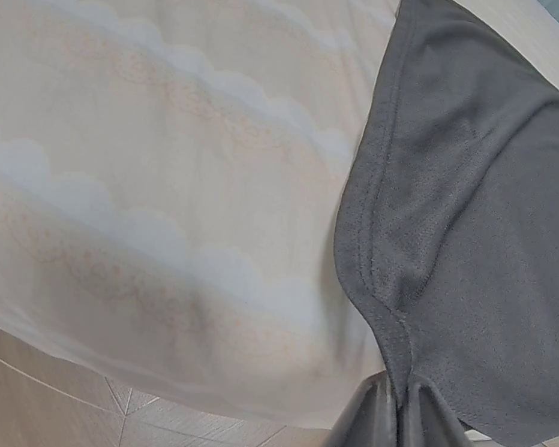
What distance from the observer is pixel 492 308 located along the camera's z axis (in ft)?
0.441

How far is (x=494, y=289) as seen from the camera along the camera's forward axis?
139 mm

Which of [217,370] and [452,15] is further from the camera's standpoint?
[452,15]

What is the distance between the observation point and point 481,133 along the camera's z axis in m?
0.178

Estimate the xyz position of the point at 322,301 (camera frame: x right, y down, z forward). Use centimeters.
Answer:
(1.6, 3.0, 12.0)

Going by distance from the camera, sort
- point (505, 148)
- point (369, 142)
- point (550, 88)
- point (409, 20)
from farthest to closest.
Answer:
point (550, 88) → point (409, 20) → point (505, 148) → point (369, 142)

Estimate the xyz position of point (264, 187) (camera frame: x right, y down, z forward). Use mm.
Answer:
(-6, -15, 130)

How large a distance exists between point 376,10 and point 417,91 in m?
0.098

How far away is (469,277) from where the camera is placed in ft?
0.455

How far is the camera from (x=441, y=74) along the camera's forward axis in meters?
0.195

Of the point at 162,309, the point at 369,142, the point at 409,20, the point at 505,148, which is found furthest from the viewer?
the point at 409,20

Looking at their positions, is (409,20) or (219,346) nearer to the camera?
(219,346)

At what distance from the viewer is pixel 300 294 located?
11.9 centimetres

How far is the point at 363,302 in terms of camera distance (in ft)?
0.370

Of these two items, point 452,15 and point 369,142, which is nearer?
point 369,142

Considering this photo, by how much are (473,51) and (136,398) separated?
0.624 meters

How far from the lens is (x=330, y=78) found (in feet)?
0.542

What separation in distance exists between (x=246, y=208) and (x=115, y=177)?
4.9cm

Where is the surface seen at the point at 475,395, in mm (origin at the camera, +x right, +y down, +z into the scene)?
(87, 85, 116)

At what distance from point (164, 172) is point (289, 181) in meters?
0.050

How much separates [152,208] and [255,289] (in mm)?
47

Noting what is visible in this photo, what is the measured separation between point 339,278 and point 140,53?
132 millimetres

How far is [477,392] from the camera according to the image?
0.117 metres
